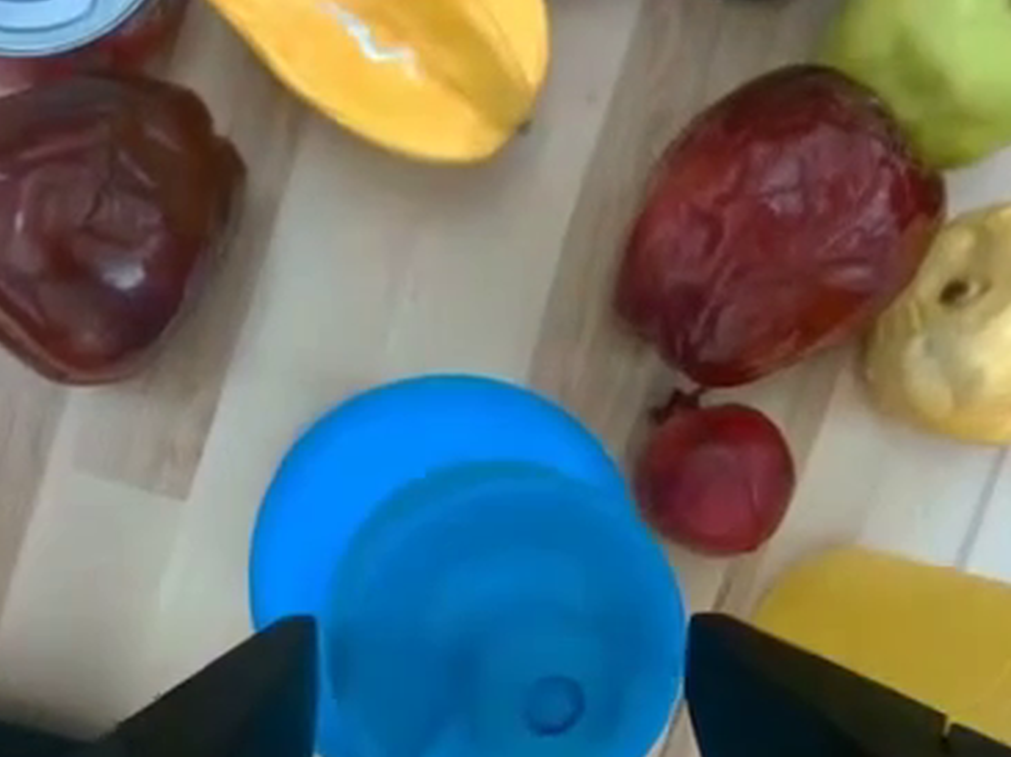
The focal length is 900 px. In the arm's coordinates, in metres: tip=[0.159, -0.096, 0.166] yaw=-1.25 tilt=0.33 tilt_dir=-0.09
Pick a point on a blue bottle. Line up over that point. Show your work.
Blue bottle: at (470, 634)
Where the gripper would land: (513, 653)
Error right in the picture ≈ -0.007 m
Error up in the picture ≈ 0.003 m
Picture right, in the arm's axes = (cos(yaw), sin(yaw)) = (cos(-1.25), sin(-1.25)) = (0.315, -0.949)
Picture up, in the arm's axes = (-sin(yaw), cos(yaw)) = (0.949, 0.315)
Move = error right × picture right + error up × picture up = -0.007 × (0.315, -0.949) + 0.003 × (0.949, 0.315) = (0.001, 0.008) m
Target = tip + move = (0.159, -0.096) + (0.001, 0.008) = (0.160, -0.088) m
Distance to move = √(0.001² + 0.008²) = 0.008 m
Lined up already (within 0.02 m)? 0.008 < 0.02, so yes
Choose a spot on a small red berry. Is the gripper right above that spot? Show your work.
Small red berry: at (716, 473)
Where the gripper would land: (513, 653)
Error right in the picture ≈ 0.093 m
Error up in the picture ≈ 0.019 m
Picture right, in the arm's axes = (cos(yaw), sin(yaw)) = (cos(-1.25), sin(-1.25)) = (0.315, -0.949)
Picture up, in the arm's axes = (-sin(yaw), cos(yaw)) = (0.949, 0.315)
Move = error right × picture right + error up × picture up = 0.093 × (0.315, -0.949) + 0.019 × (0.949, 0.315) = (0.047, -0.082) m
Target = tip + move = (0.159, -0.096) + (0.047, -0.082) = (0.206, -0.178) m
Distance to move = √(0.047² + (-0.082)²) = 0.095 m
Lined up (within 0.02 m)? 0.095 ≥ 0.02, so no
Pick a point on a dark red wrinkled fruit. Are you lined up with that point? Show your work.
Dark red wrinkled fruit: at (70, 216)
Where the gripper would land: (513, 653)
Error right in the picture ≈ -0.079 m
Error up in the picture ≈ 0.080 m
Picture right, in the arm's axes = (cos(yaw), sin(yaw)) = (cos(-1.25), sin(-1.25)) = (0.315, -0.949)
Picture up, in the arm's axes = (-sin(yaw), cos(yaw)) = (0.949, 0.315)
Move = error right × picture right + error up × picture up = -0.079 × (0.315, -0.949) + 0.080 × (0.949, 0.315) = (0.051, 0.100) m
Target = tip + move = (0.159, -0.096) + (0.051, 0.100) = (0.210, 0.004) m
Distance to move = √(0.051² + 0.100²) = 0.112 m
Lined up (within 0.02 m)? 0.112 ≥ 0.02, so no
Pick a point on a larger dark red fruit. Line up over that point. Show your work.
Larger dark red fruit: at (777, 219)
Where the gripper would land: (513, 653)
Error right in the picture ≈ 0.097 m
Error up in the picture ≈ 0.086 m
Picture right, in the arm's axes = (cos(yaw), sin(yaw)) = (cos(-1.25), sin(-1.25)) = (0.315, -0.949)
Picture up, in the arm's axes = (-sin(yaw), cos(yaw)) = (0.949, 0.315)
Move = error right × picture right + error up × picture up = 0.097 × (0.315, -0.949) + 0.086 × (0.949, 0.315) = (0.112, -0.065) m
Target = tip + move = (0.159, -0.096) + (0.112, -0.065) = (0.271, -0.161) m
Distance to move = √(0.112² + (-0.065)²) = 0.129 m
Lined up already (within 0.02 m)? 0.129 ≥ 0.02, so no
